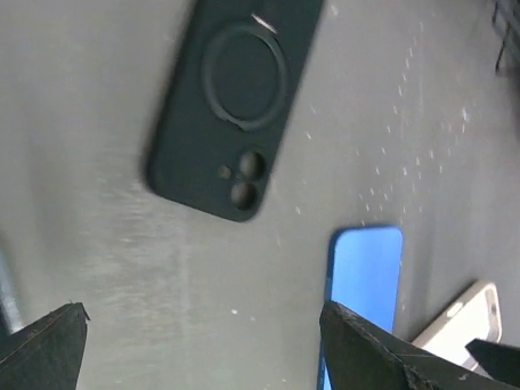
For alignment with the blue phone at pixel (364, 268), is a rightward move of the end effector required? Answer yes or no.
yes

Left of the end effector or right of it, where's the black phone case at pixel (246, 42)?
right

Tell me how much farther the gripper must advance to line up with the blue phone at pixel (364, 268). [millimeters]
around 123 mm

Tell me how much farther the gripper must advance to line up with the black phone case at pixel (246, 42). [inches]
around 6.3 in

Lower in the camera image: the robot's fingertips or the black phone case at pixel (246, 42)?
the robot's fingertips

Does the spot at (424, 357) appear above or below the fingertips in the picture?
below

